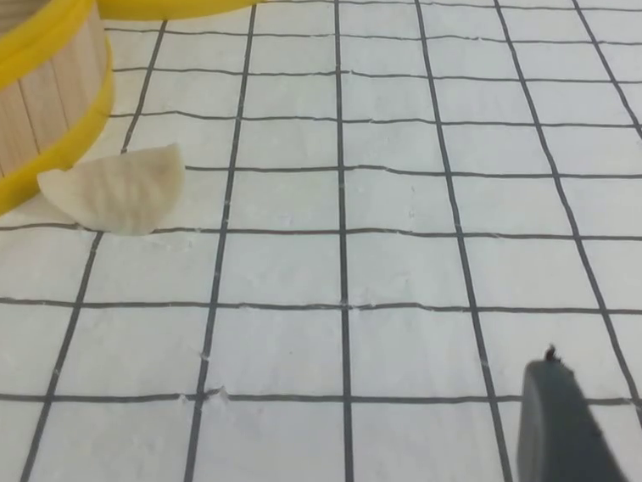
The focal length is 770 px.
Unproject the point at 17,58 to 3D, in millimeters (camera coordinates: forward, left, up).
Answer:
(291, 113, 68)

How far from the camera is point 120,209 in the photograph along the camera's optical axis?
12.13 inches

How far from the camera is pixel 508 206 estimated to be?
1.070ft

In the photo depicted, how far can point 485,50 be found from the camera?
1.384 feet

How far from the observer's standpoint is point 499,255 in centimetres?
30.4

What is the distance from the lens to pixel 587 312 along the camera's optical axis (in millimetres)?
283

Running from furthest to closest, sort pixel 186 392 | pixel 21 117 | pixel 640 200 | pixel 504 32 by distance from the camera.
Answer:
pixel 504 32, pixel 640 200, pixel 21 117, pixel 186 392

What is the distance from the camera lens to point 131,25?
1.412 ft

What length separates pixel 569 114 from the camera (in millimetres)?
378

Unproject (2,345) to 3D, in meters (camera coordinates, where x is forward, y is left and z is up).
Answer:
(0.268, 0.109, -0.036)

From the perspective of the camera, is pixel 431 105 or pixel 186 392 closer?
pixel 186 392

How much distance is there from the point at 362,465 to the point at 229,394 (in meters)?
0.05

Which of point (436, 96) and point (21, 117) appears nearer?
point (21, 117)

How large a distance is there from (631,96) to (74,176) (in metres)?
0.27

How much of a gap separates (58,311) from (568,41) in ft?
1.02

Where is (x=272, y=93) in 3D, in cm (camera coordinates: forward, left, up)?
(38.7, 2.4, 7.4)

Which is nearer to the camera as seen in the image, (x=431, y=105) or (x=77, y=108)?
(x=77, y=108)

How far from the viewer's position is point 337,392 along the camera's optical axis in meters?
0.26

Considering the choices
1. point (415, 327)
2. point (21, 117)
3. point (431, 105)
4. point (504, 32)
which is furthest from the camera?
point (504, 32)

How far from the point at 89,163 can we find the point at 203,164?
2.04 inches

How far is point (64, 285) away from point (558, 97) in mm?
255

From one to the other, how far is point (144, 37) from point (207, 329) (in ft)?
0.70

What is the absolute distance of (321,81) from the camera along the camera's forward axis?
1.299ft
